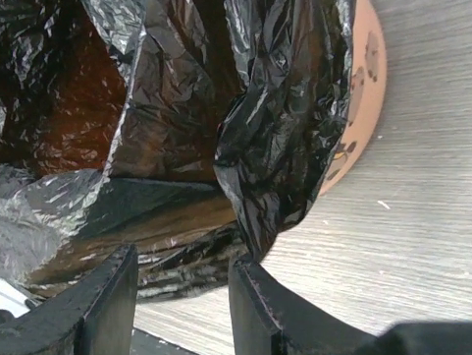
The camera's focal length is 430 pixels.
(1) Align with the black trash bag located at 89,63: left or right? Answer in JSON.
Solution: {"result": "left"}
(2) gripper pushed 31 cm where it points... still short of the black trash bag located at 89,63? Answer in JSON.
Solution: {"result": false}
